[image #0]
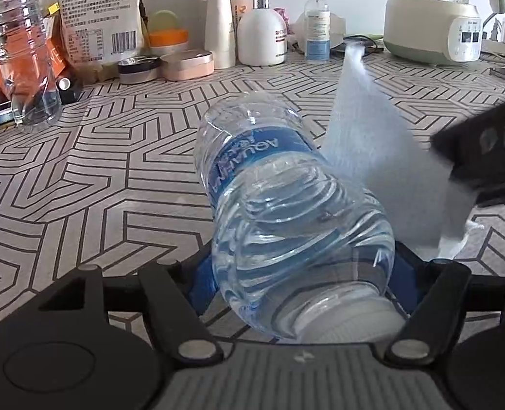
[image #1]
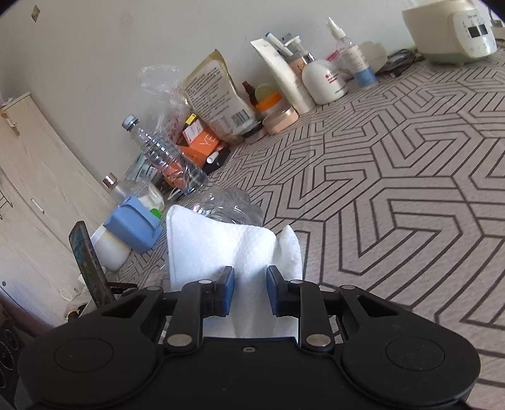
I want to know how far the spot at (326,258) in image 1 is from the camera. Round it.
~16 cm

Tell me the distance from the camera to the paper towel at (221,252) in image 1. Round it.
~13 cm

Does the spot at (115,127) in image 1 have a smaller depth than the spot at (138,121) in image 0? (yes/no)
no

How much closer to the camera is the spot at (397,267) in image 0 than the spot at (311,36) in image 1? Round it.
32 cm

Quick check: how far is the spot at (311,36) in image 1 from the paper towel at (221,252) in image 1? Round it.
~58 cm

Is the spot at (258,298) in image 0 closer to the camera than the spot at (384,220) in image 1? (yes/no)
yes

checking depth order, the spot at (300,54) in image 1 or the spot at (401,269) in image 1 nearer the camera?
the spot at (401,269) in image 1

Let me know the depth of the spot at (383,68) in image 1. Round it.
~31 cm

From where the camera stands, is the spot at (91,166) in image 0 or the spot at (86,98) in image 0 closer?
the spot at (91,166) in image 0

